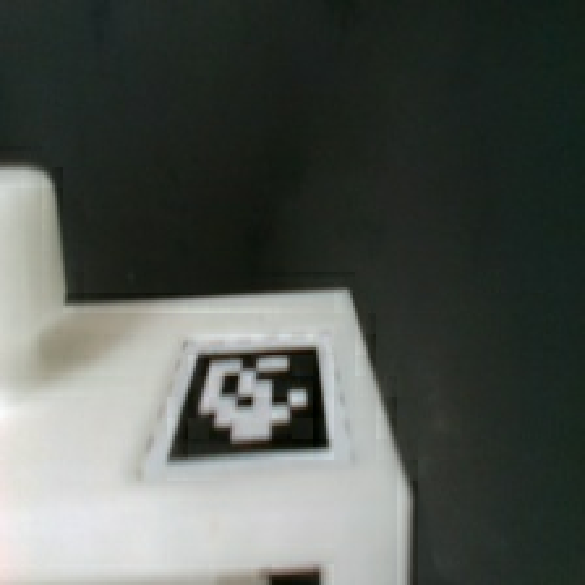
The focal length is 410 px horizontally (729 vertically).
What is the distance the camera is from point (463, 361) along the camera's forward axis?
137mm

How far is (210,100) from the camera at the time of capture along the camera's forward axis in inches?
4.66

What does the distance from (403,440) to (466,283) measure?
36 mm

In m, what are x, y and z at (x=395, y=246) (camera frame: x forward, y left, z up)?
(0.129, -0.031, 0.007)

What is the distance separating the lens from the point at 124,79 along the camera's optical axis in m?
0.116

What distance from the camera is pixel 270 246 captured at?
5.00 inches

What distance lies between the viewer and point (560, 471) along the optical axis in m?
0.146

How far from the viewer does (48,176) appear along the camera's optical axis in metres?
0.121

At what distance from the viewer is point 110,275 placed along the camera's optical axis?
12.7 cm

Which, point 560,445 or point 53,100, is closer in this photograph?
point 53,100

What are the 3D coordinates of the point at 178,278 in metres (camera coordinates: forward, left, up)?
(0.128, 0.037, 0.002)

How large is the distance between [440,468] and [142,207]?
110 millimetres

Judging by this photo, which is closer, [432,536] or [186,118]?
[186,118]

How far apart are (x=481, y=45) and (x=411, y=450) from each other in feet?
0.249

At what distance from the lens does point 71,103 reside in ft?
0.384

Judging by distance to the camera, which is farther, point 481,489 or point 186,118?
point 481,489
